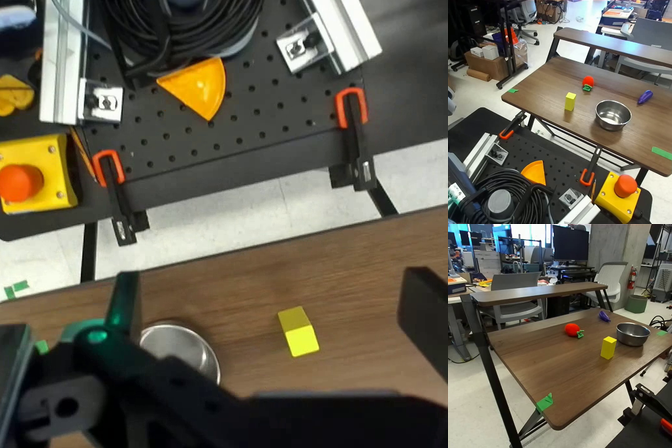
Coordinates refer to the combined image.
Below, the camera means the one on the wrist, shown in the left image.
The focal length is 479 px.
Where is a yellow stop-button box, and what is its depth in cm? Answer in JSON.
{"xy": [42, 188], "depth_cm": 50.2}
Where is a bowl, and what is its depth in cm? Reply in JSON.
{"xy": [177, 341], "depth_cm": 58.8}
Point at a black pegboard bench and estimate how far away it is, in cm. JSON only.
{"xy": [225, 140], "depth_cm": 51.9}
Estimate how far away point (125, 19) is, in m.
0.486
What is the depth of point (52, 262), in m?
1.342
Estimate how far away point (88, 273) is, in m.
0.865
